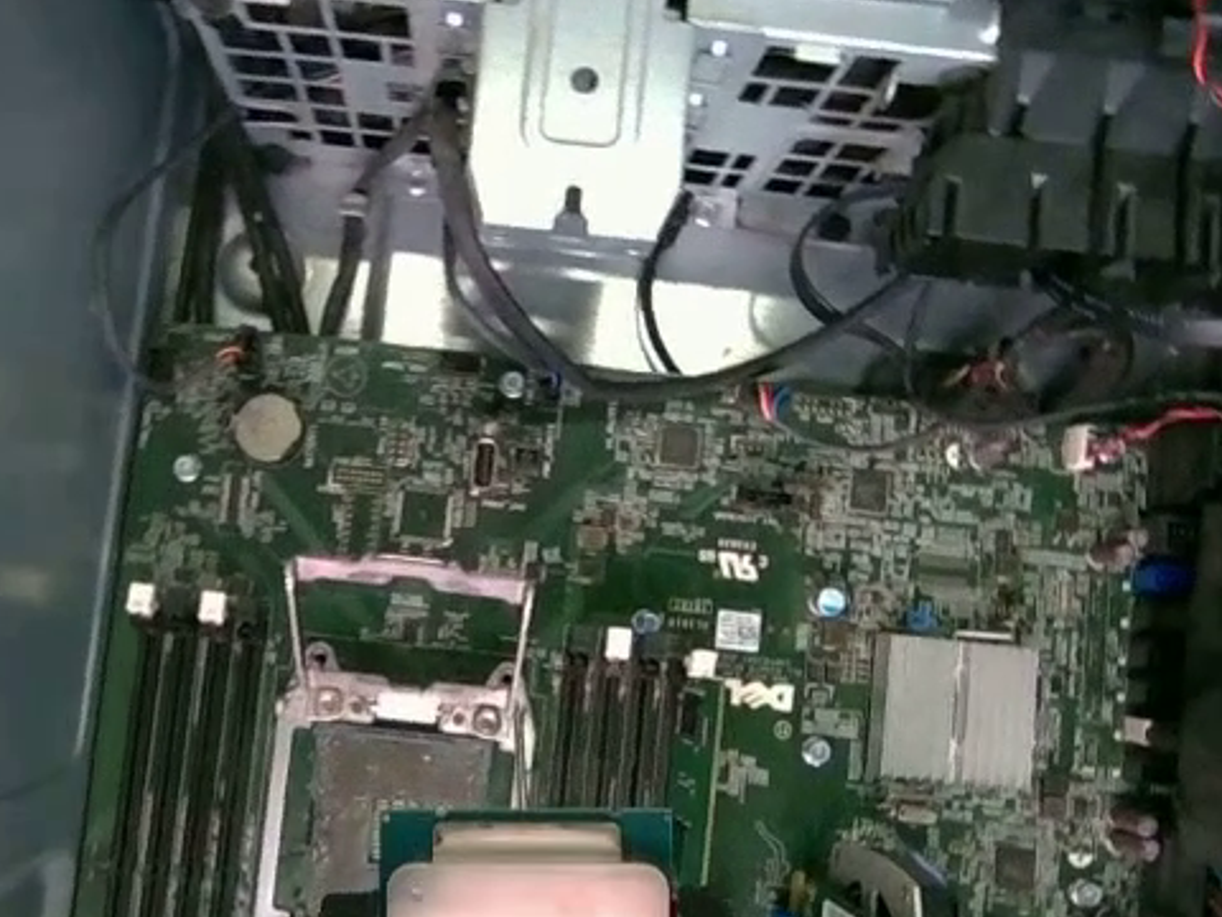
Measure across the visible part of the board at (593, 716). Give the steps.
Physical span ≈ 30.0 cm
Opposite edges: (103, 675), (1118, 760)
Span in the image = √((1118 - 103)² + (760 - 675)²) = 1019 px
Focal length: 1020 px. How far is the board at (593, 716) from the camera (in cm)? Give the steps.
Distance from the camera = focal length × physical span / span in the image = 1020 × 30.0 / 1019 = 30.0 cm
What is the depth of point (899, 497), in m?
0.303
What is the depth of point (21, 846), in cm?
26.0
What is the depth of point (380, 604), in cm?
30.0
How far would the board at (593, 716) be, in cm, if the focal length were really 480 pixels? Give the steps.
Distance from the camera = focal length × physical span / span in the image = 480 × 30.0 / 1019 = 14.1 cm
